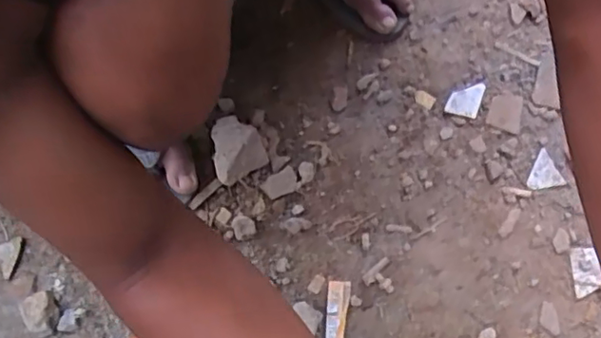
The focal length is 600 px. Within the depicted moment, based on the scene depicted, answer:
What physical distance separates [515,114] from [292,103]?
0.262 metres

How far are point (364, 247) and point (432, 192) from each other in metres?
0.101

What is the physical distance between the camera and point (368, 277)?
0.654m

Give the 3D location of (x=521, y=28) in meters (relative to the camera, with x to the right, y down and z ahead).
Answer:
(0.268, -0.171, 0.747)

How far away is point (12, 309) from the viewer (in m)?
0.624

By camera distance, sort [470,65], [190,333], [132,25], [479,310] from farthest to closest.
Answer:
[470,65], [479,310], [190,333], [132,25]

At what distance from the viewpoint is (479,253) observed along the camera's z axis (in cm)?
66.5

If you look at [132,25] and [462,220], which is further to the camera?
[462,220]

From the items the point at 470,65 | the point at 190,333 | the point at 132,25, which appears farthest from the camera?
the point at 470,65

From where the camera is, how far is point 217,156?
65.9 cm

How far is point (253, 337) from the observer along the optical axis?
0.371 m

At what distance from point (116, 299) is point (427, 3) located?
55.2 centimetres

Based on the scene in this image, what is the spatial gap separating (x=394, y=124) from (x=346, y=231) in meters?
0.140

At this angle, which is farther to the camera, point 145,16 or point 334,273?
point 334,273

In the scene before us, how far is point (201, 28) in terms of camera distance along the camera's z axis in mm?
303

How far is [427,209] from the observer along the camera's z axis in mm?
682

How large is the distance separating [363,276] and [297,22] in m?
0.324

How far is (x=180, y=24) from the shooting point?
299mm

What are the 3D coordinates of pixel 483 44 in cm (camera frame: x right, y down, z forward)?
(22.3, -15.2, 74.7)

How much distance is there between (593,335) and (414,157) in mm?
268

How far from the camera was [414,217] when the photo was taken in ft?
2.227

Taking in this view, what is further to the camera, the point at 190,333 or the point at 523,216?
the point at 523,216

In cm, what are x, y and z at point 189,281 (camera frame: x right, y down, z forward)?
(-7.2, 7.4, 38.4)
